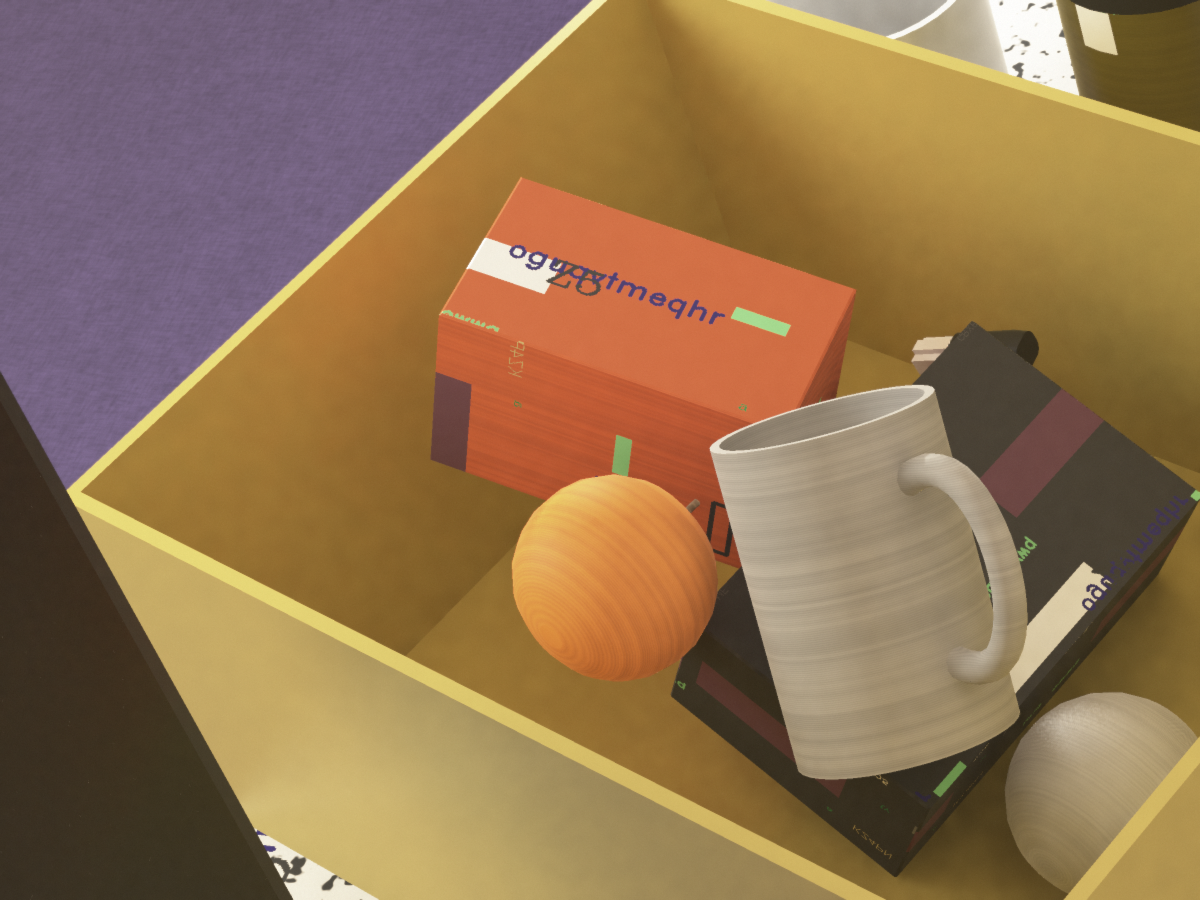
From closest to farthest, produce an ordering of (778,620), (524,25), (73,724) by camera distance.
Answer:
(73,724), (778,620), (524,25)

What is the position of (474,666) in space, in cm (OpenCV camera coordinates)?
(-4.6, 8.0, 128.3)

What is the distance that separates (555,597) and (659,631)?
1.34 inches

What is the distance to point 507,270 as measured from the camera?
115.6 cm

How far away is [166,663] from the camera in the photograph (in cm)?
119.8

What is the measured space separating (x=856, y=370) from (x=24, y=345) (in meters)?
1.648

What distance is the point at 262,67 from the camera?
10.068ft

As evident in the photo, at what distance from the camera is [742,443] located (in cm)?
108.6

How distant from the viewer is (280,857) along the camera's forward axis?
49.07 inches

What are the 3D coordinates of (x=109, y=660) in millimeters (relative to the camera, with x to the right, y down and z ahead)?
(-138, 59, 981)

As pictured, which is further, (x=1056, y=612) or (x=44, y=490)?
(x=1056, y=612)

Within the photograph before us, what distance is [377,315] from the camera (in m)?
1.229

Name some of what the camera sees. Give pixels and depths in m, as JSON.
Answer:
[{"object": "mug", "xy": [875, 581], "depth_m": 1.036}, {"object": "ball", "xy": [1088, 778], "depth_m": 1.081}]

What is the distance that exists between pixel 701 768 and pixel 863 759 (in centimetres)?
17.4

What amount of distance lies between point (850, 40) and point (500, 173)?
137 millimetres

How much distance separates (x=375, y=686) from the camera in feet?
3.520

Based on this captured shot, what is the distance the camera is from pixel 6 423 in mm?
939

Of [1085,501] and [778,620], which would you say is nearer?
[778,620]
